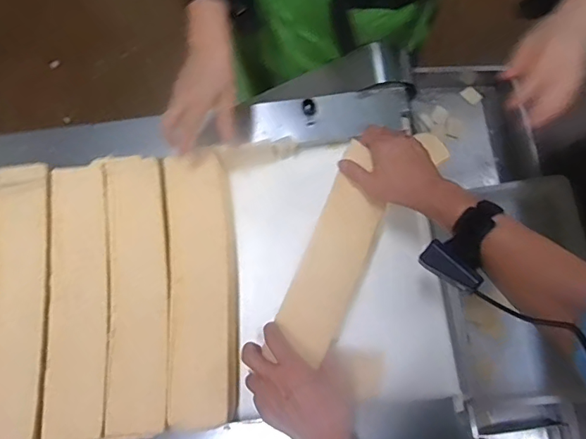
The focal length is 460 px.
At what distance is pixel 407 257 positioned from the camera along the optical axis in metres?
0.658

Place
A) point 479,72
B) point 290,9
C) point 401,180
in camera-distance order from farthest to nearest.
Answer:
point 479,72
point 290,9
point 401,180

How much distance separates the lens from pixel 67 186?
652mm

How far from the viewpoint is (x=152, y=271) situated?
617 mm

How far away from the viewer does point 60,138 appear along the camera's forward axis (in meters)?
0.732

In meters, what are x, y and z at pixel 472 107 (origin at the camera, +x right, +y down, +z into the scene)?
(0.674, -0.418, 1.722)

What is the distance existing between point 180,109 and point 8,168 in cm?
26.9

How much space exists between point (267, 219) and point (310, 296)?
0.487 feet

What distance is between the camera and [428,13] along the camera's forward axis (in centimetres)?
70.1

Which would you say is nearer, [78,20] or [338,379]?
[338,379]

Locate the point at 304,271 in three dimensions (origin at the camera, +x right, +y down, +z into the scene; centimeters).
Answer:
(1.6, 6.9, 61.4)

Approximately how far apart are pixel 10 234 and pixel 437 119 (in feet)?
4.948

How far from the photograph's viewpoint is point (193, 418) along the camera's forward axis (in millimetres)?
568

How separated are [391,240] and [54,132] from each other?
54.7cm

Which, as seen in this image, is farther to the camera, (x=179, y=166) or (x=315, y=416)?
(x=179, y=166)

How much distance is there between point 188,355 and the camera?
0.588m

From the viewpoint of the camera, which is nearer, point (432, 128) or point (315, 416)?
point (315, 416)

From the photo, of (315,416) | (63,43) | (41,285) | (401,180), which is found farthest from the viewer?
(63,43)

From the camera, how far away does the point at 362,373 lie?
1.912ft

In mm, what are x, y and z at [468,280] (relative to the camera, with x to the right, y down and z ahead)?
(195, 68, 513)

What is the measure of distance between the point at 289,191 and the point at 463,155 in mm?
1237

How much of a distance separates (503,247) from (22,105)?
1950 mm

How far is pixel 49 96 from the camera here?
1.859 metres
